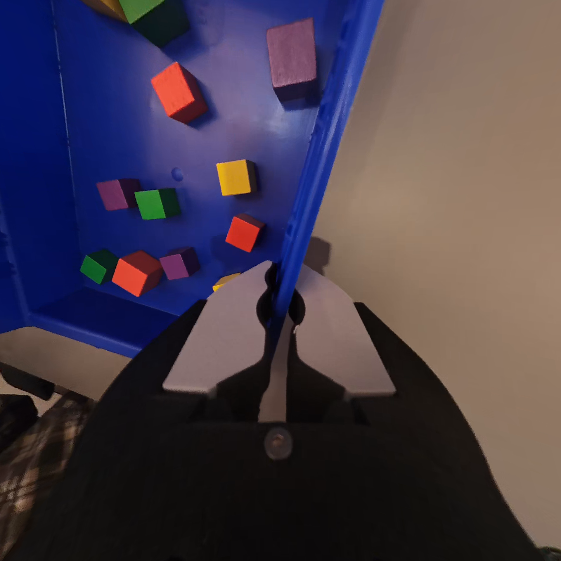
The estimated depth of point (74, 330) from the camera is 19.4 cm.
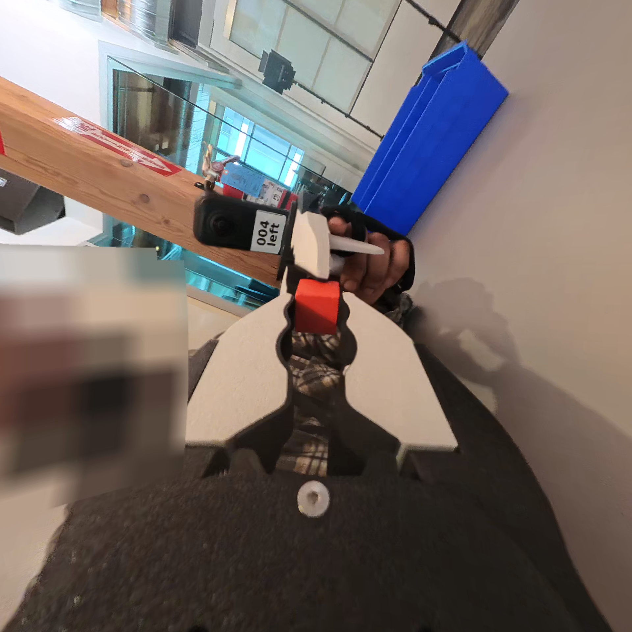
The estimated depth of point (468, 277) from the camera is 32.7 cm.
